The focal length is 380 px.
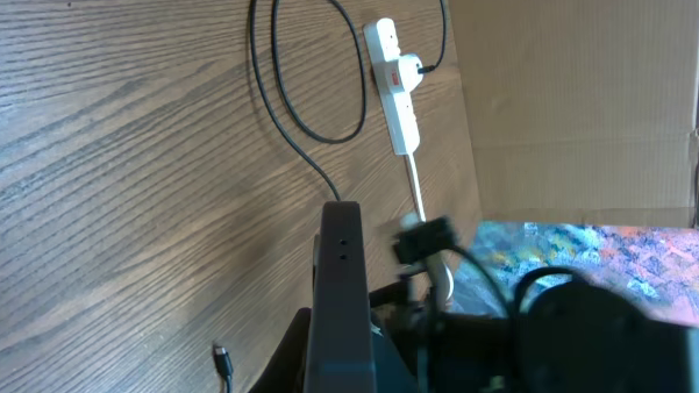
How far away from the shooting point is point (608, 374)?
0.16 meters

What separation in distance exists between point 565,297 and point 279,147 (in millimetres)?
302

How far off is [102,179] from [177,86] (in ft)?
0.32

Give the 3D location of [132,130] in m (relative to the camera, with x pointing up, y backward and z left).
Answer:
(0.049, -0.276, 0.161)

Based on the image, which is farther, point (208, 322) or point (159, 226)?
point (208, 322)

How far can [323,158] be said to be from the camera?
0.47 meters

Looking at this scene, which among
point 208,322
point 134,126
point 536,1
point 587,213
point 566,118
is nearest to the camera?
point 134,126

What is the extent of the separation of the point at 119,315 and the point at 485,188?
90.8 centimetres

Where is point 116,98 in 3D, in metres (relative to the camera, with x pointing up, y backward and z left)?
(0.071, -0.268, 0.168)

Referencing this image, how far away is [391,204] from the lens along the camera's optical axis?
60.8 cm

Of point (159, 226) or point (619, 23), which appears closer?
point (159, 226)

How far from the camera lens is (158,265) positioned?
29.3 cm

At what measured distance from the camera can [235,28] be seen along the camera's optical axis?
1.166 feet

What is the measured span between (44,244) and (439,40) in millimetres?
759

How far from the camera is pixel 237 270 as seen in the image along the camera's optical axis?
1.173ft

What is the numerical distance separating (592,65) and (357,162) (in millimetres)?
575

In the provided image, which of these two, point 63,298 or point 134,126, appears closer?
point 63,298

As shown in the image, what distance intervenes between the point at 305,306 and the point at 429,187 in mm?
393

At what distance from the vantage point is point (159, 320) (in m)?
0.29

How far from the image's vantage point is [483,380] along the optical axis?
23.5cm

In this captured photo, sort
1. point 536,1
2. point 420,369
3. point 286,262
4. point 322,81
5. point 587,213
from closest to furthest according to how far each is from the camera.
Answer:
point 420,369 < point 286,262 < point 322,81 < point 536,1 < point 587,213

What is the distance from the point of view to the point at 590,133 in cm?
81.7

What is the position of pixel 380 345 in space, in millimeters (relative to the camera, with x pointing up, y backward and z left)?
(-29, -73, -6)
